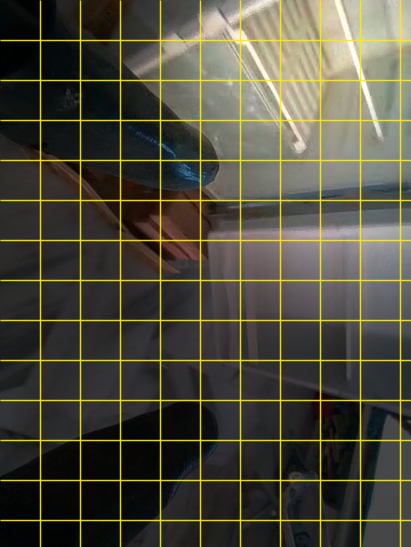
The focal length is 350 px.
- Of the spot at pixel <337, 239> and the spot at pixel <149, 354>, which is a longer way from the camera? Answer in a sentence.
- In this photo, of the spot at pixel <337, 239> and the spot at pixel <149, 354>, the more distant one is the spot at pixel <149, 354>.
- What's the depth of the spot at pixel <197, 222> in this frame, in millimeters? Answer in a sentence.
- The estimated depth of the spot at pixel <197, 222> from the camera is 946 mm.
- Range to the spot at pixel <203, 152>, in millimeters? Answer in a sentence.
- In camera coordinates, the spot at pixel <203, 152> has a depth of 90 mm.
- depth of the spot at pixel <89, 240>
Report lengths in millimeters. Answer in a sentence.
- The spot at pixel <89, 240> has a depth from the camera of 920 mm.
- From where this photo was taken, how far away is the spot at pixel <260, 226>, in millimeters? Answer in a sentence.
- The distance from the camera to the spot at pixel <260, 226> comes out to 816 mm.
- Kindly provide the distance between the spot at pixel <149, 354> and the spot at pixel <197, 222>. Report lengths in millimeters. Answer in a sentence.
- Taking depth into account, the spot at pixel <149, 354> and the spot at pixel <197, 222> are 447 mm apart.
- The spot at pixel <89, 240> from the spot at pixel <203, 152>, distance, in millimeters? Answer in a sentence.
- A straight line from the spot at pixel <89, 240> to the spot at pixel <203, 152> would be 890 mm long.
